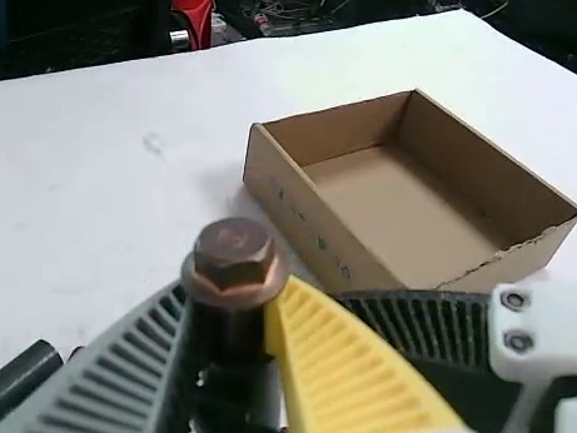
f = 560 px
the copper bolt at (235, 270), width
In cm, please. 2.1 cm
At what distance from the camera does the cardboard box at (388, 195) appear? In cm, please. 52.2 cm
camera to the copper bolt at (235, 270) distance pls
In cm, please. 11.4 cm
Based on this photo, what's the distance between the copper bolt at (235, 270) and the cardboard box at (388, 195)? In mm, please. 426 mm
